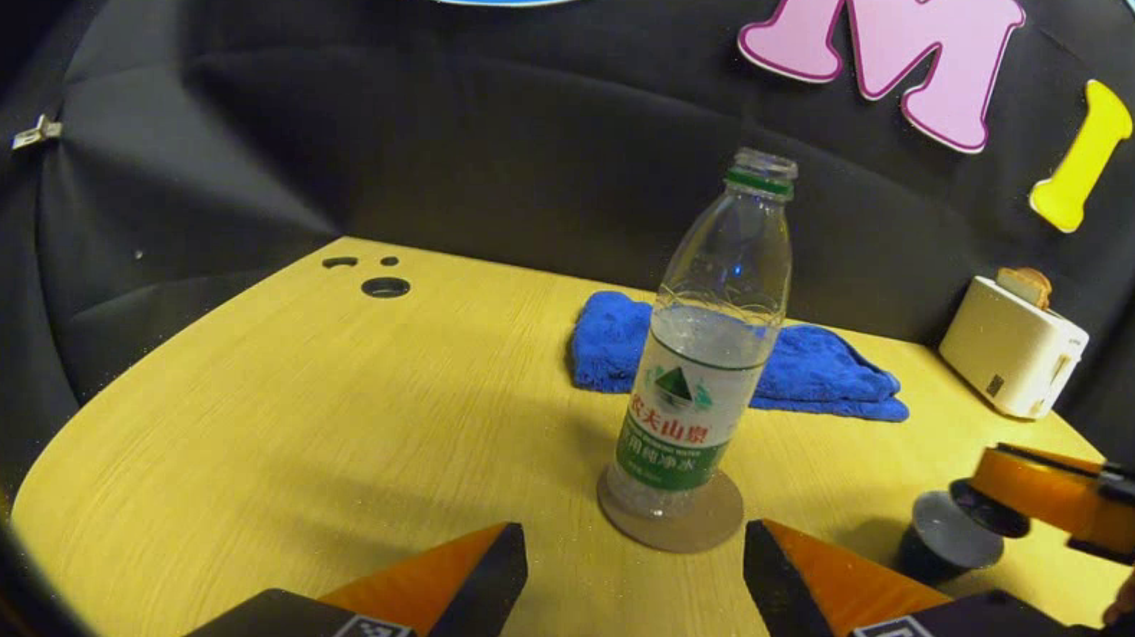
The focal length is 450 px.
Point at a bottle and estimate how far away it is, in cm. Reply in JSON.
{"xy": [718, 314], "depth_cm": 19.9}
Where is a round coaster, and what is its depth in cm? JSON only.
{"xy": [692, 532], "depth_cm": 26.6}
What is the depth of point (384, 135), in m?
0.409
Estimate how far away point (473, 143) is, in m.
0.427
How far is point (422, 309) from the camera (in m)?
0.439
